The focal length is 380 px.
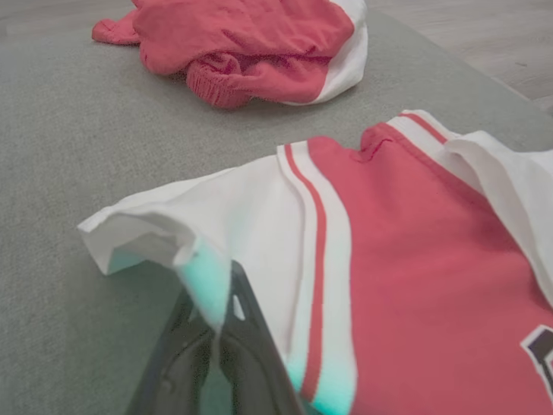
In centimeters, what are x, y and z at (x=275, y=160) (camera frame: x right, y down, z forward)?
(-0.1, -2.4, 19.8)

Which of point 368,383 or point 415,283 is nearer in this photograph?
point 368,383

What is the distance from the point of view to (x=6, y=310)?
14.9cm

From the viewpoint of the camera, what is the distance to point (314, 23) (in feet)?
0.892

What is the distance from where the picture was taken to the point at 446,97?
0.995 feet

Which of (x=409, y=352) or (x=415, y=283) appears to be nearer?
(x=409, y=352)

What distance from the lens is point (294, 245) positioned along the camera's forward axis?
0.156m

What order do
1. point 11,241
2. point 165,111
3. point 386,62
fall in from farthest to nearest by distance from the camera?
1. point 386,62
2. point 165,111
3. point 11,241

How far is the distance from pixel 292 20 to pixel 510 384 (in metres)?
0.243

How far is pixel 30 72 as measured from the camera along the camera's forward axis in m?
0.285

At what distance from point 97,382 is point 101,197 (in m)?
0.101

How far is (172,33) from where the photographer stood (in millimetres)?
249

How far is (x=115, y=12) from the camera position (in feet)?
4.094

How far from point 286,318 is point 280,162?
0.089m

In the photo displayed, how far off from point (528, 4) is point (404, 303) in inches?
74.03

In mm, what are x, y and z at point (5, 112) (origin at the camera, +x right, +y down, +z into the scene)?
(-195, -71, 248)

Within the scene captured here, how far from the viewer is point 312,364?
12.1 centimetres

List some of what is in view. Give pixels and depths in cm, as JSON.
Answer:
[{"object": "pinched cloth", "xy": [447, 281], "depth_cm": 15.5}]
